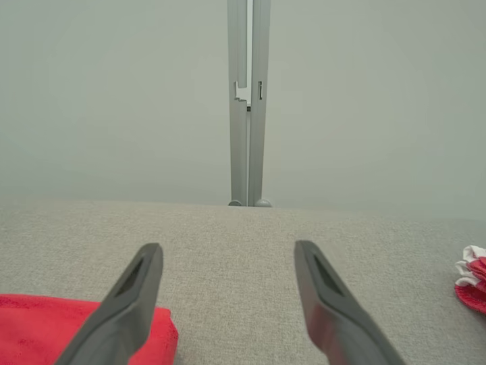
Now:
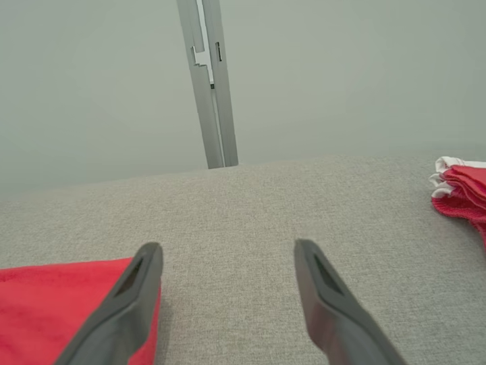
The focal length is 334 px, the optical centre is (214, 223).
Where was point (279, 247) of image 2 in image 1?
[296, 311]
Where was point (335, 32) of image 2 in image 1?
[376, 89]
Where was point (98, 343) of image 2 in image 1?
on the gripper
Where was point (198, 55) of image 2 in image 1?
[240, 90]
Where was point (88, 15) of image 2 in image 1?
[140, 37]
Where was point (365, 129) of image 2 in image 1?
[392, 185]
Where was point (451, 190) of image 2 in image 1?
[476, 282]
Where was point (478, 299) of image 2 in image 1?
out of view
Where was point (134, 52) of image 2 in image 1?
[178, 78]
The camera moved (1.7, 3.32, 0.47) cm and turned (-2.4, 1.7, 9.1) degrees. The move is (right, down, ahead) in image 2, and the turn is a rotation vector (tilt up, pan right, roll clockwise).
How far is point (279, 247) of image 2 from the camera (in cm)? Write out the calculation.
In image 1: (296, 311)
Lens distortion: small
Corrected for the turn = (296, 311) rotated by (2.4, -1.7, -9.1) degrees = (296, 283)
Disparity in y = 283 - 247 = 36 px
Pixels from centre = 283 - 223 = 60 px
Depth = (focal length · move down - pixels from centre · move ahead) / disparity = (334 · 3.32 - 60 · 0.47) / 36 = (1108.88 - 28.2) / 36 = 1080.68 / 36 = 30.0 cm
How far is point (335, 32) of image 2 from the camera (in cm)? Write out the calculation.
In image 1: (376, 89)
Lens distortion: small
Corrected for the turn = (376, 89) rotated by (2.4, -1.7, -9.1) degrees = (343, 51)
Disparity in y = 51 - 32 = 19 px
Pixels from centre = 51 - 223 = -172 px
Depth = (focal length · move down - pixels from centre · move ahead) / disparity = (334 · 3.32 - (-172) · 0.47) / 19 = (1108.88 - (-80.84)) / 19 = 1189.72 / 19 = 62.6 cm
